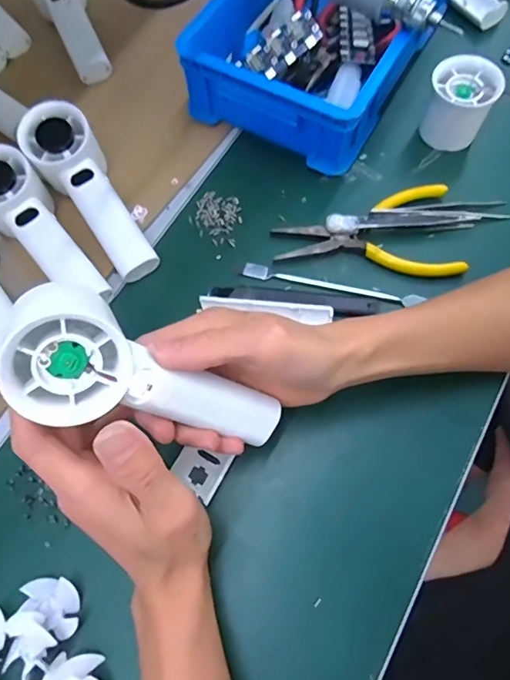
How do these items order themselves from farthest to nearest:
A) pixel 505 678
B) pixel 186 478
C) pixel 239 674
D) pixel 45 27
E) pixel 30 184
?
pixel 45 27 > pixel 505 678 > pixel 30 184 > pixel 186 478 > pixel 239 674

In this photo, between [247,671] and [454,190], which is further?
[454,190]

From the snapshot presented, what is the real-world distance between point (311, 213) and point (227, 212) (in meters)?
0.07

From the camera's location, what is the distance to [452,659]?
0.43 m

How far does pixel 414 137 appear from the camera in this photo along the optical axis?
0.42m

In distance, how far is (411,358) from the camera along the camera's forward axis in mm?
285

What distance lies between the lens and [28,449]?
229 millimetres

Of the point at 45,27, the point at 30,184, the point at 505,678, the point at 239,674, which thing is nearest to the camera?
the point at 239,674

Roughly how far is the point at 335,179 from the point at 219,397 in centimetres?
25.0

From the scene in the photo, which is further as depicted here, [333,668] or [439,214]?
[439,214]

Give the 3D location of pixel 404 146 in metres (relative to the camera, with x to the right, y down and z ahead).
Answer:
(0.135, -0.174, 0.413)

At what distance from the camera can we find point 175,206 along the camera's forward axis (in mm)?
410

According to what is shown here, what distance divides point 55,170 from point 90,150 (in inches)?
1.34

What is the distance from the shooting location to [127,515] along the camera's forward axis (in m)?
0.23

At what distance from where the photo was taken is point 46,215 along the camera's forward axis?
37.3 cm

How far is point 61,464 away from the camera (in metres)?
0.23

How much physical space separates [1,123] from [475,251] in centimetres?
45.4

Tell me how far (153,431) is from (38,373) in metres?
0.07

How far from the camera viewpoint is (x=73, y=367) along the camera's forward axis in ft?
0.72

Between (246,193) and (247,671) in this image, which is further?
(246,193)

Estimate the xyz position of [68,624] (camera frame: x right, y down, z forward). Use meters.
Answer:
(-0.116, 0.177, 0.283)

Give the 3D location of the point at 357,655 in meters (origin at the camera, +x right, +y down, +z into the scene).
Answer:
(0.063, 0.195, 0.282)

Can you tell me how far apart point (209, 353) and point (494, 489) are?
1.602 feet
